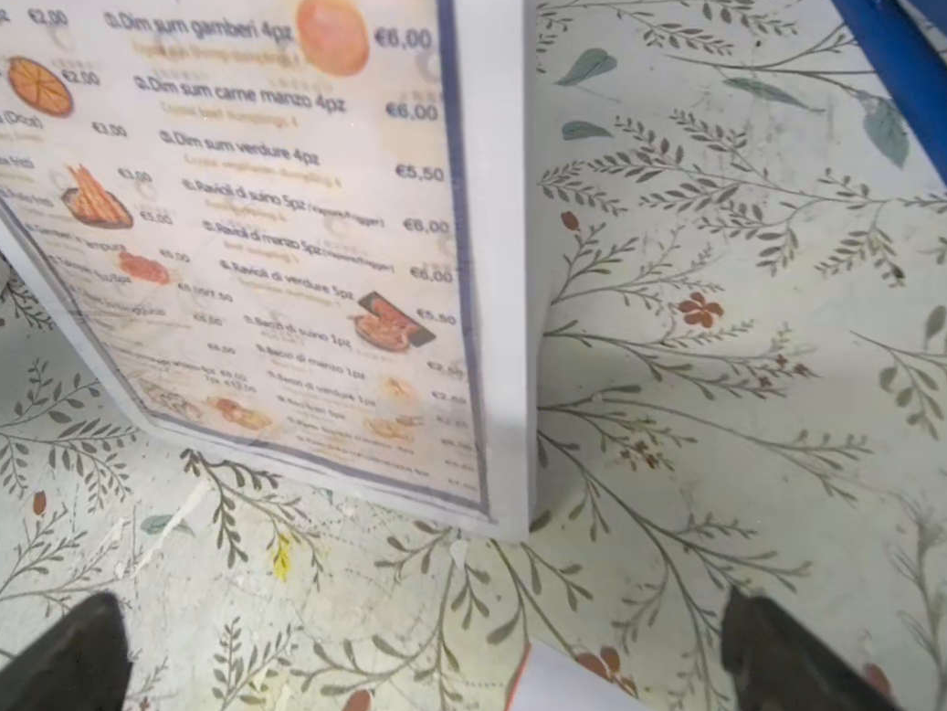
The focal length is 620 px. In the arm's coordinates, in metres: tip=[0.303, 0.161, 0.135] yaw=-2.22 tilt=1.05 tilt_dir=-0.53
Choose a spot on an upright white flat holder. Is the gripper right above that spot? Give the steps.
Upright white flat holder: pixel (502, 215)
Spot straight below the gripper: (515, 670)
Offset right in the image ≈ 0.014 m (as if seen from straight overhead; perspective puts the point's pixel left of the landing spot)
Offset up in the image ≈ 0.071 m
Image right, in the arm's axes = (cos(yaw), sin(yaw)) = (cos(-2.22), sin(-2.22)) = (-0.605, -0.797)
Image up, in the arm's axes = (-sin(yaw), cos(yaw)) = (0.797, -0.605)
Move = offset right × image right + offset up × image up = 0.014 × (-0.605, -0.797) + 0.071 × (0.797, -0.605) = (0.048, -0.054) m
New position = tip + move = (0.303, 0.161) + (0.048, -0.054) = (0.351, 0.107) m
Distance to move = √(0.048² + (-0.054)²) = 0.072 m
Lined up (within 0.02 m)? 0.072 ≥ 0.02, so no
